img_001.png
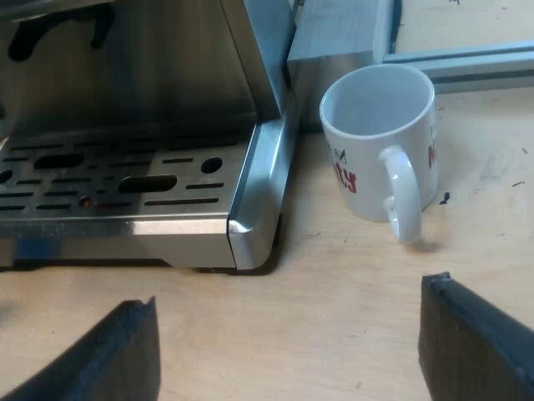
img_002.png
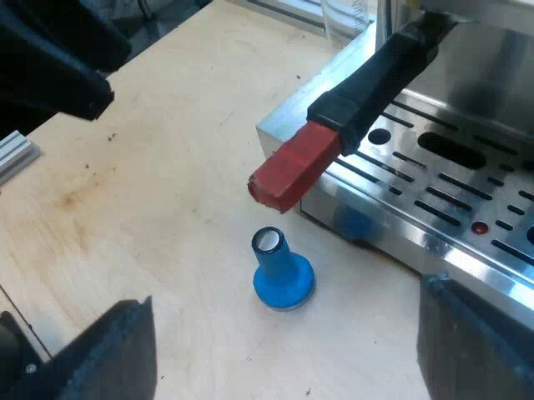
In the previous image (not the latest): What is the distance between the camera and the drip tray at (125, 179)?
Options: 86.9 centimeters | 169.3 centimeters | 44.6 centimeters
44.6 centimeters
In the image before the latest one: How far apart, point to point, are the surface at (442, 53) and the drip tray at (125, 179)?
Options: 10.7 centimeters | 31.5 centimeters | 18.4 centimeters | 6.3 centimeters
31.5 centimeters
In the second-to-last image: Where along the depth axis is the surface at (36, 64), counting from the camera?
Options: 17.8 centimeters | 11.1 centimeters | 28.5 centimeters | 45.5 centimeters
45.5 centimeters
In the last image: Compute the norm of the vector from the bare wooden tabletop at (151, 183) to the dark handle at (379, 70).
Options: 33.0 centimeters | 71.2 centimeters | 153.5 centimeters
33.0 centimeters
